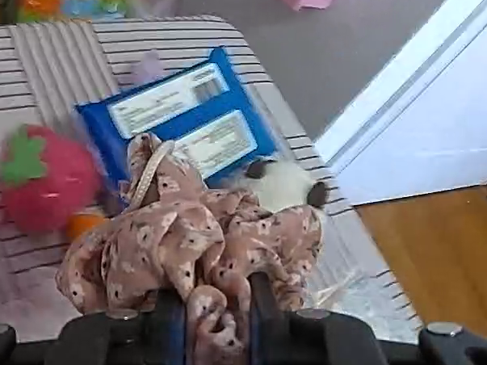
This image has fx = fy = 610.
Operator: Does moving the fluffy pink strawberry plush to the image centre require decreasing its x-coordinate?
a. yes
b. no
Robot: b. no
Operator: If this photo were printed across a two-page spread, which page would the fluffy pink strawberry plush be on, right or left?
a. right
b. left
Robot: b. left
